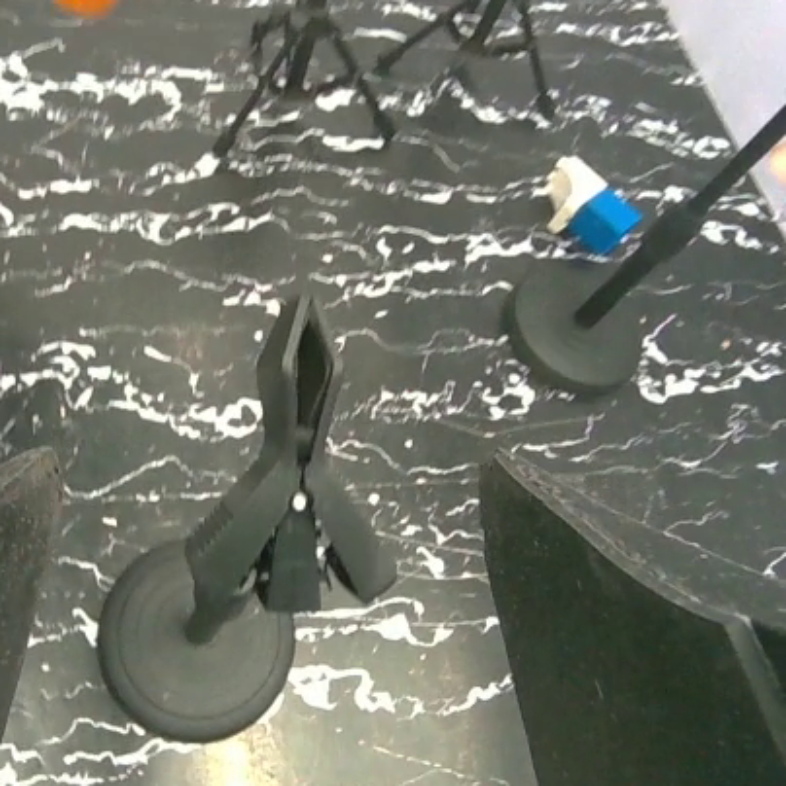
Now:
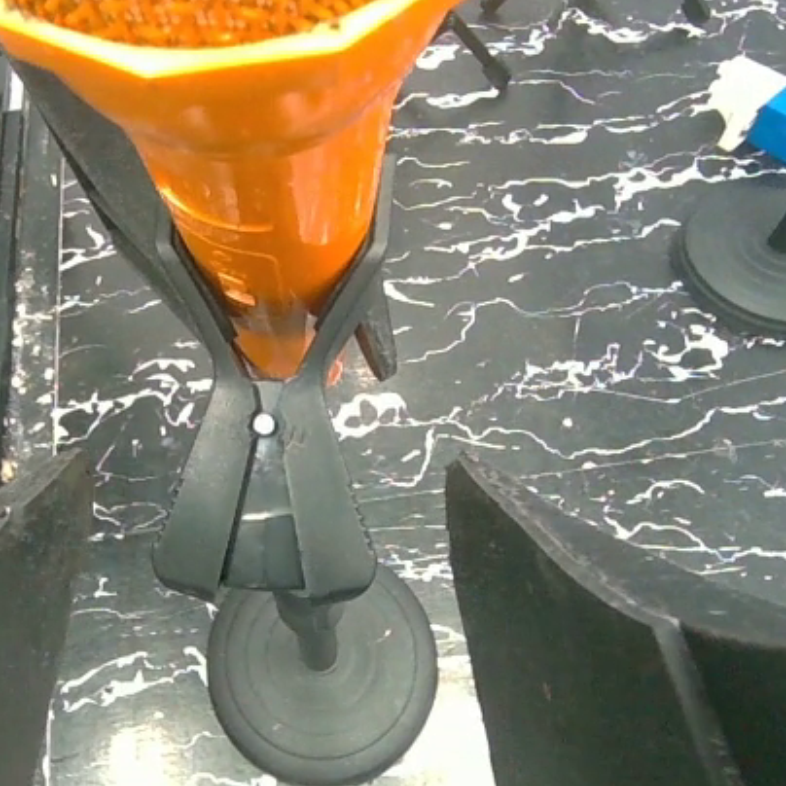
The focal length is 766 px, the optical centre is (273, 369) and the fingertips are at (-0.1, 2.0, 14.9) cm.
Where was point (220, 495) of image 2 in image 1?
[251, 543]
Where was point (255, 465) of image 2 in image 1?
[287, 528]
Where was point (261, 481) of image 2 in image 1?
[291, 540]
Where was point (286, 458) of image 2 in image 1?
[318, 526]
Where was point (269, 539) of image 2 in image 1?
[297, 579]
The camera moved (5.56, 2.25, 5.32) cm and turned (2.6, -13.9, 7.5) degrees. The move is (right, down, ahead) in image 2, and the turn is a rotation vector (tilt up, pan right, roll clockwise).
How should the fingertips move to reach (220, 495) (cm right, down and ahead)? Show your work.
In image 1: (251, 543)
Lens distortion: small
With the camera's turn undone = (251, 543) rotated by (-2.6, 13.9, -7.5) degrees = (466, 574)
Shift in x = 466 - 220 = 246 px
Pixels from centre = 466 - 273 = 193 px
Depth = (focal length · move right - pixels from centre · move ahead) / shift = (766 · 5.56 - 193 · 5.32) / 246 = (4258.96 - 1026.76) / 246 = 3232.2 / 246 = 13.1 cm
Right of the camera = (x - centre x) · depth / focal length = (220 - 273) · 13.1 / 766 = -0.9 cm
Down from the camera = (y - centre y) · depth / focal length = (495 - 369) · 13.1 / 766 = 2.2 cm
From the fingertips = (right, down, depth) - fingertips = (-0.9, 2.2, 13.1) - (-0.1, 2.0, 14.9) = (-0.8, 0.2, -1.8) cm
Between the fingers? maybe
